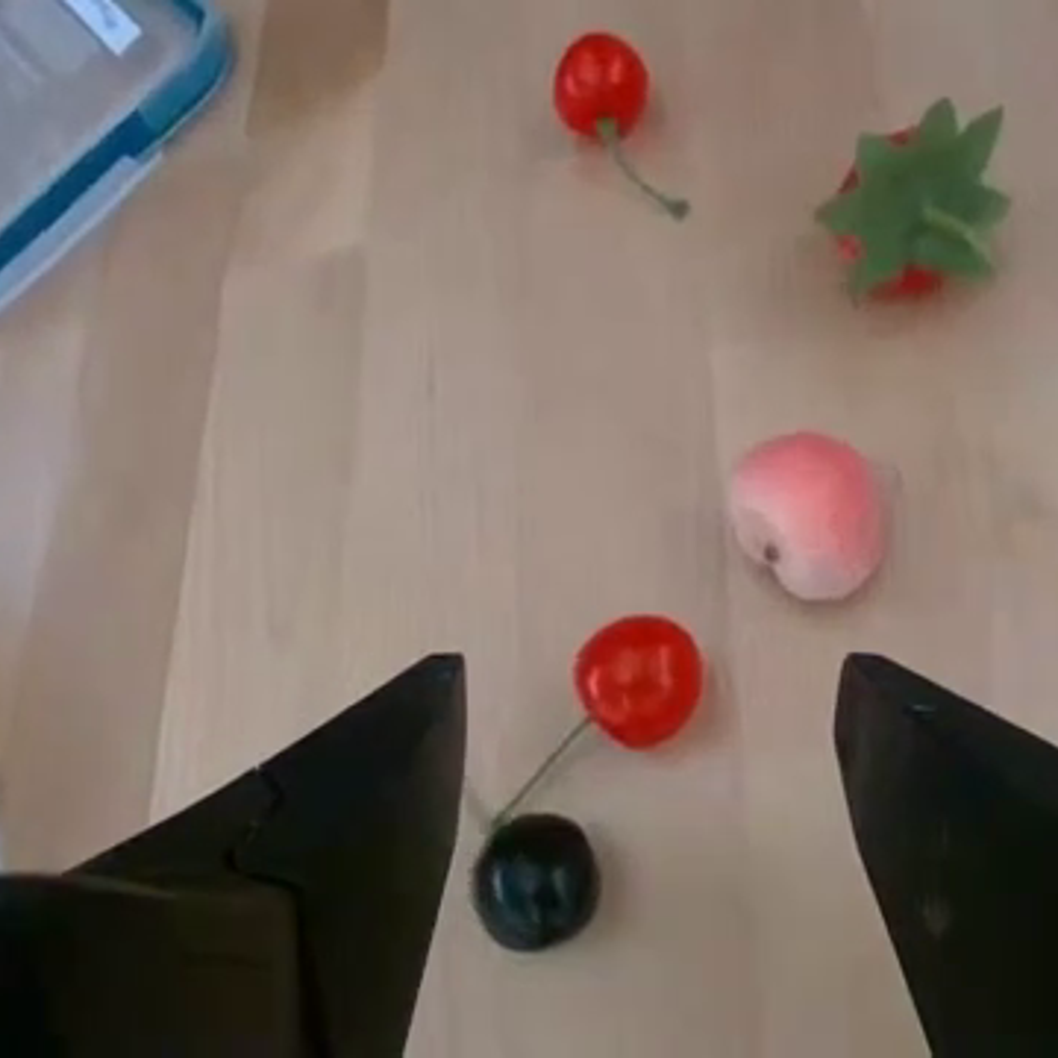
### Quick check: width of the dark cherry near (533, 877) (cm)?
~2.4 centimetres

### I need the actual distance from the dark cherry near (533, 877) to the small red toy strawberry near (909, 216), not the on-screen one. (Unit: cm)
~15.0 centimetres

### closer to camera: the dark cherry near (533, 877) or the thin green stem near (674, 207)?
the dark cherry

